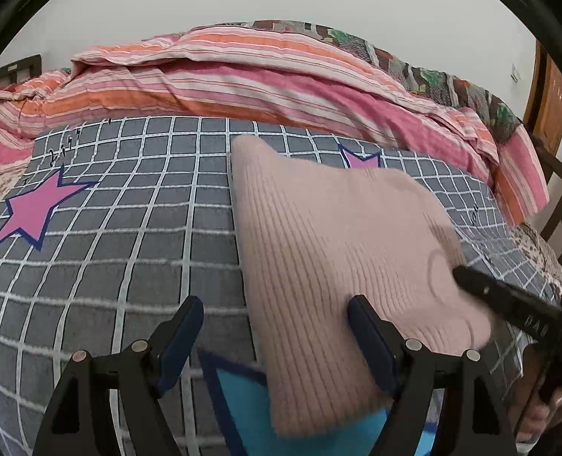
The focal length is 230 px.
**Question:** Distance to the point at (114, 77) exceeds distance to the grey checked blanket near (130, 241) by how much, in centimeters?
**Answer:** It's 11.5 cm deeper.

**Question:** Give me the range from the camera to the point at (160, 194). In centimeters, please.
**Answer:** Roughly 21.7 cm.

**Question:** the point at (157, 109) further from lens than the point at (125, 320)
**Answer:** yep

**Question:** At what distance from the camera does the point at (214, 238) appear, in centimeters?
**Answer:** Around 17.9 cm.

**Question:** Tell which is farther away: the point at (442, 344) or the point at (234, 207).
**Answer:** It's the point at (234, 207).

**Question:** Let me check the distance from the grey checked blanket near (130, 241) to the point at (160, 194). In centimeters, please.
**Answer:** That's roughly 7.8 cm.

